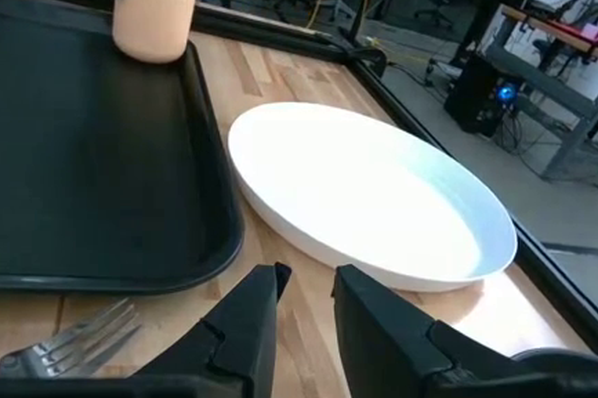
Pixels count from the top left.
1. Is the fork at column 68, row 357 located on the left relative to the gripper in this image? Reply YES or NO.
YES
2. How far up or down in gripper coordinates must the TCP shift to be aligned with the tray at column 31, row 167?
2.6 centimetres down
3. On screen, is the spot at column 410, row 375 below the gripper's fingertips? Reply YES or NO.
YES
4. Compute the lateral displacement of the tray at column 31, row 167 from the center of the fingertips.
18.7 centimetres left
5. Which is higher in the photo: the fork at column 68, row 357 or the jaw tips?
the jaw tips
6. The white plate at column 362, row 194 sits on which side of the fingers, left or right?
right
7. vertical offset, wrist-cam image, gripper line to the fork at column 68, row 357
8.2 centimetres down
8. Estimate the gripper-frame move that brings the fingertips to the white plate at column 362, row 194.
7.3 centimetres right, then 7.6 centimetres down, then 31.2 centimetres forward
